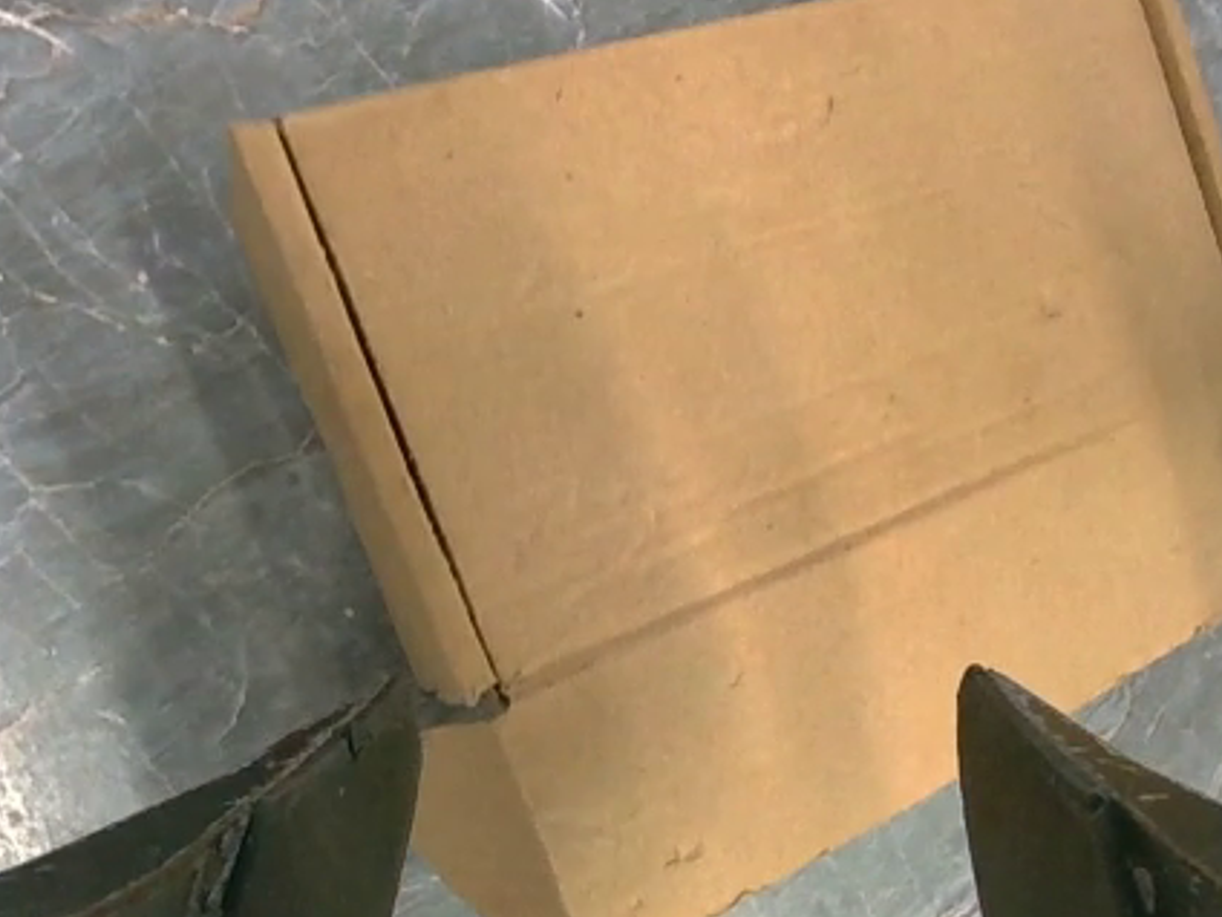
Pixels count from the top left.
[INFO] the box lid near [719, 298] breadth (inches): 3.5
